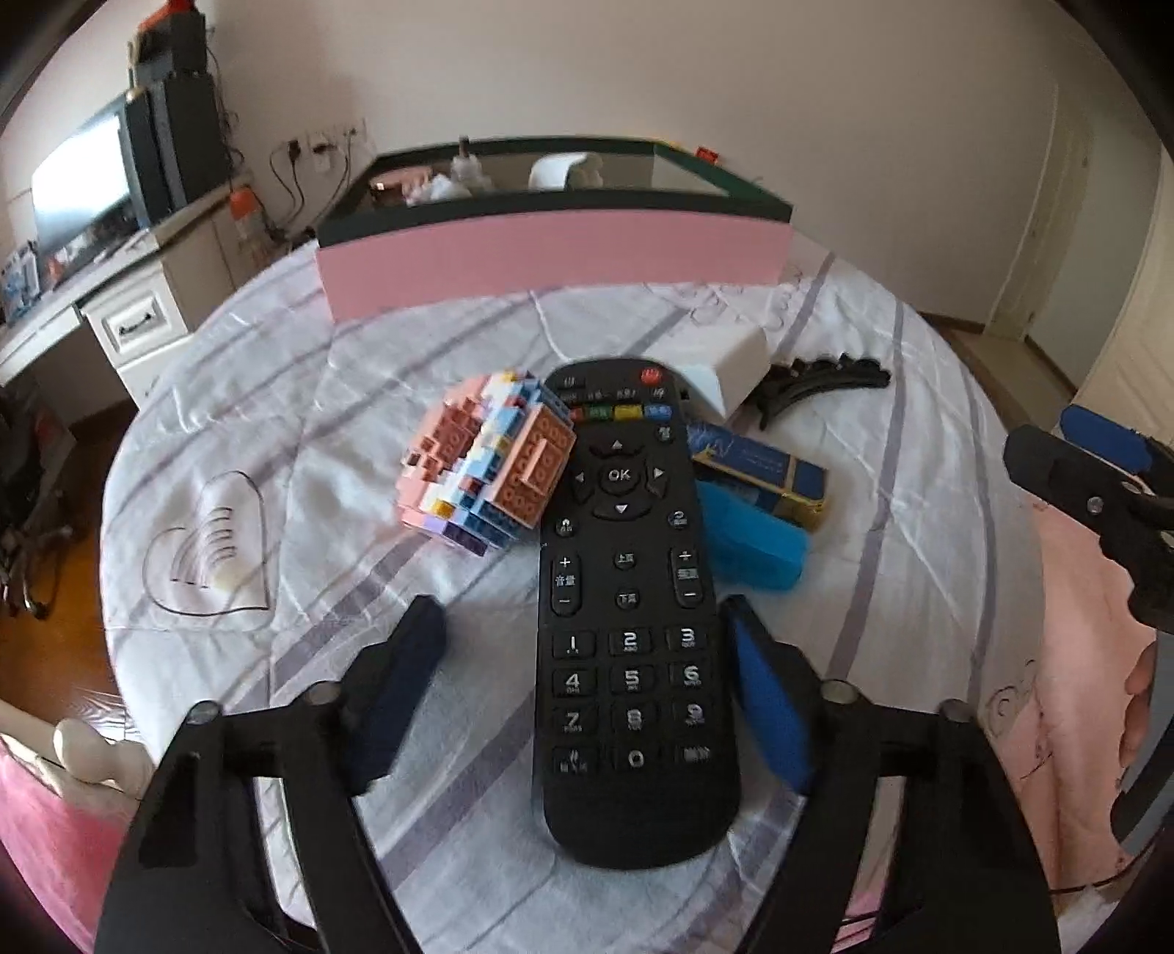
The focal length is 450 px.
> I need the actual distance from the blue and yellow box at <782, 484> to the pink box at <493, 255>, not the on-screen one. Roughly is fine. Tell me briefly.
7 in
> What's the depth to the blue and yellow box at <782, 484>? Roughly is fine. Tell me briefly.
Roughly 5 in from the viewpoint.
